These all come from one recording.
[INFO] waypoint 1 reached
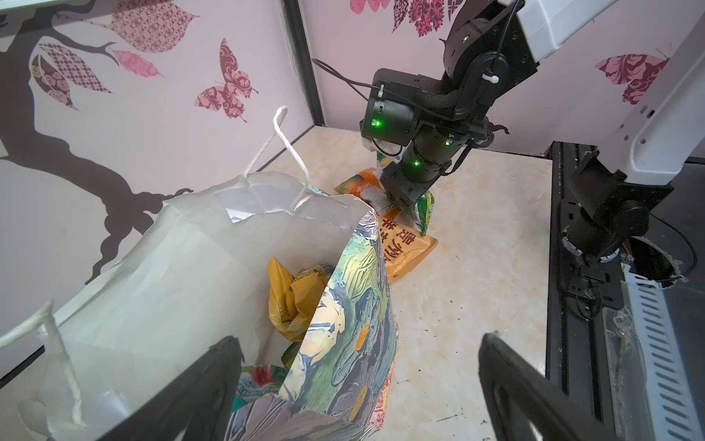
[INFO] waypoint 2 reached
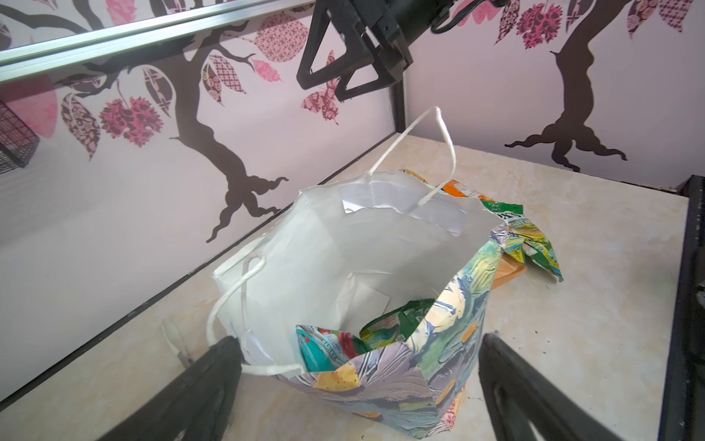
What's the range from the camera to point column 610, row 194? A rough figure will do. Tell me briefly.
I'd say 50 centimeters.
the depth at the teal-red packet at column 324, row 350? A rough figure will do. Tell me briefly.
Roughly 29 centimeters.
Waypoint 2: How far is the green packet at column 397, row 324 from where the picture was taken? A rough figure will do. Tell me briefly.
Maybe 36 centimeters.
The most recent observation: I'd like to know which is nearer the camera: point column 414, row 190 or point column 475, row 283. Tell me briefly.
Going with point column 475, row 283.
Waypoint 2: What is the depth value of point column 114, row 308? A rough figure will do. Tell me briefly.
52 centimeters or so.
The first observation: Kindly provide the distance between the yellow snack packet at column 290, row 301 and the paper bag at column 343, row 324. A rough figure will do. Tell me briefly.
Straight line: 16 centimeters.
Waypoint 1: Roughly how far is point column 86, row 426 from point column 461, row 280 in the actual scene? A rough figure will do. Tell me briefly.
Estimated: 41 centimeters.
